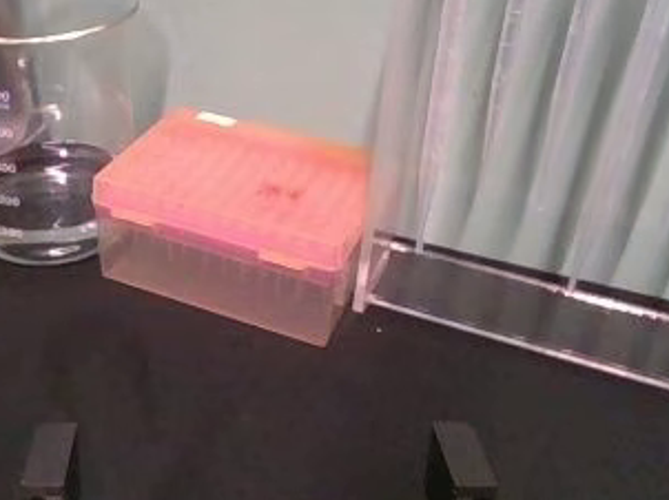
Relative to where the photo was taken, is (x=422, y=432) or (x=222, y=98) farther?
(x=222, y=98)

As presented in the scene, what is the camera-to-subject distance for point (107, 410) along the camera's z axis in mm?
332

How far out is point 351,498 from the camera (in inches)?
12.33

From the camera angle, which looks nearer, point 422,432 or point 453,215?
point 422,432

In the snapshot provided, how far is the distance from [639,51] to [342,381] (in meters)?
0.179

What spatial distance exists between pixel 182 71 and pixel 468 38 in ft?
0.478

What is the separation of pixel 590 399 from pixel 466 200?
0.357ft

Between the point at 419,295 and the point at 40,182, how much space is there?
0.583ft

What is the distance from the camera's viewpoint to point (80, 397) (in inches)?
13.23

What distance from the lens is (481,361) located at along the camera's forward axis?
1.243 ft

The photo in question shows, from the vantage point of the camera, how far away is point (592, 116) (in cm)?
38.6

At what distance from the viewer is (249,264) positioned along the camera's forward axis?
364 millimetres

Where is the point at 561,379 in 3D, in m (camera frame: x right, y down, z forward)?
(0.090, 0.052, 0.375)

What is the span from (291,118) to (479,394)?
161 millimetres

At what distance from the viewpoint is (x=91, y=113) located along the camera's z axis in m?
0.369

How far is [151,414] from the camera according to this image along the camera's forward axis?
333 millimetres

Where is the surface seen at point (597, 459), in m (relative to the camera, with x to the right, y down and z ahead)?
(0.094, 0.076, 0.341)

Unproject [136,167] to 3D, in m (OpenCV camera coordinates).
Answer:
(-0.089, -0.037, 0.382)

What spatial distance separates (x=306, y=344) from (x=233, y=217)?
6.3 centimetres

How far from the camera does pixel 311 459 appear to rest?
32.6cm
